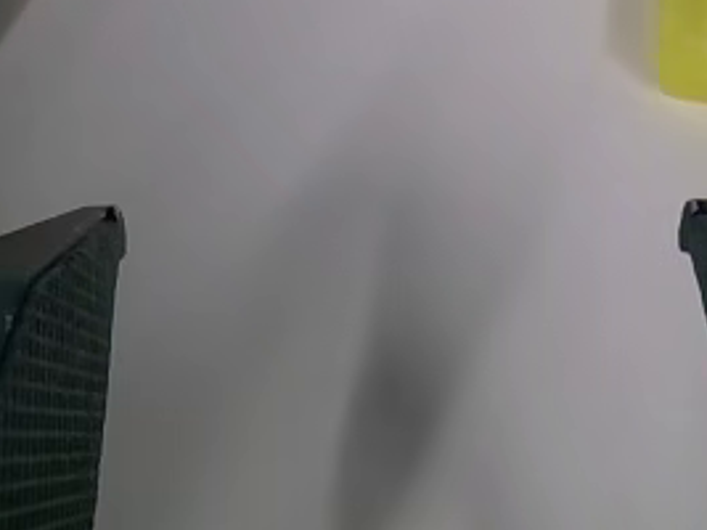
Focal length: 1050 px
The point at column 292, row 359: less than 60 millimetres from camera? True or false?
false
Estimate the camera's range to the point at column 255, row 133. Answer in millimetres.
164 millimetres
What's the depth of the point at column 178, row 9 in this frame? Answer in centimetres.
17.7 centimetres
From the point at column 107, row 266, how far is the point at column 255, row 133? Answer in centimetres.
7.2 centimetres
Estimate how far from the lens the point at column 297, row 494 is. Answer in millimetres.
136 millimetres
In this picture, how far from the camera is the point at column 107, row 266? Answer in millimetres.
96 millimetres
